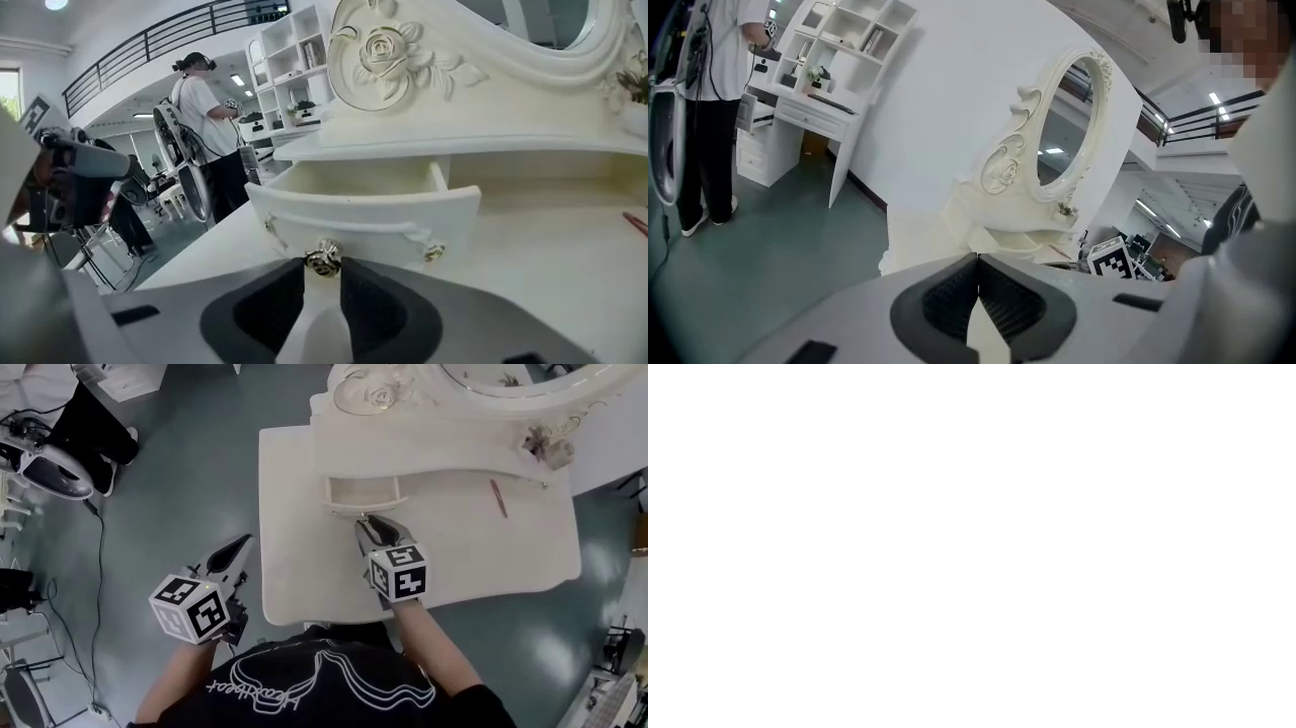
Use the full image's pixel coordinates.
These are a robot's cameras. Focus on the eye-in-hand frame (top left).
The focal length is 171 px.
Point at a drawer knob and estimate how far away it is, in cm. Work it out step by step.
Position in the image: (323, 260)
Opposite edges: (316, 272), (334, 242)
Span in pixels = sqrt((334 - 316)^2 + (272 - 242)^2) = 35 px
Physical span ≈ 2.0 cm
Distance = focal length * physical span / span in pixels = 171 * 2.0 / 35 = 9.8 cm
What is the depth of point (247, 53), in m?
1.685
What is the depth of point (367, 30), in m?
0.193
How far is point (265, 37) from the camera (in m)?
1.515
